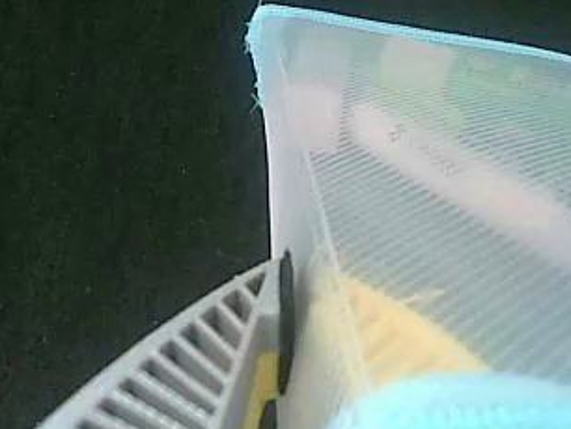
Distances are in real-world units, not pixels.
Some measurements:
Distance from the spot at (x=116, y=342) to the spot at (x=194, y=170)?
About 7.1 cm.
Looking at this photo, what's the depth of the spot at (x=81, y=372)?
It's about 32.8 cm away.
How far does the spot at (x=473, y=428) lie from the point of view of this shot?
Close to 8.8 cm.
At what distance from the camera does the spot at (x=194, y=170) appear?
It's about 34.2 cm away.
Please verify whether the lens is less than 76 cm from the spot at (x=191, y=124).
yes
